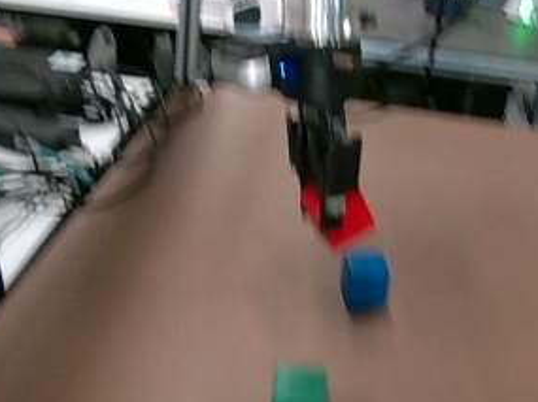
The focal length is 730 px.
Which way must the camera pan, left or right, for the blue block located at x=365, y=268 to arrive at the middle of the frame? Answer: Right.
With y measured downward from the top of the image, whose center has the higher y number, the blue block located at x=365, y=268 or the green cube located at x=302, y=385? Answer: The green cube.
